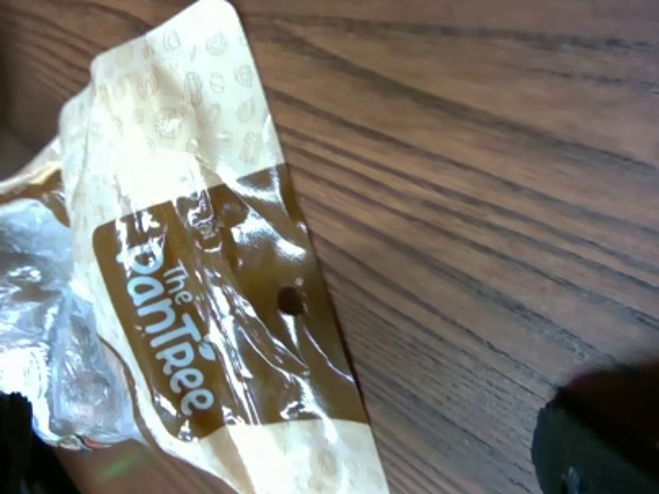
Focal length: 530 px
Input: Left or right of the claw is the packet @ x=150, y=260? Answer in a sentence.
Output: Measured against the claw, the packet @ x=150, y=260 lies left.
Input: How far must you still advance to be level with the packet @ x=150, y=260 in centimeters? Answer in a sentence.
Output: Along the gripper's pointing direction, the packet @ x=150, y=260 lies ahead of the fingertips by 5.8 cm.
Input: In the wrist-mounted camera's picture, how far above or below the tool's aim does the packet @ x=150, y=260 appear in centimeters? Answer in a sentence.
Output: In the tool frame, the up-or-down offset from the tool line to the packet @ x=150, y=260 is 0.3 cm up.
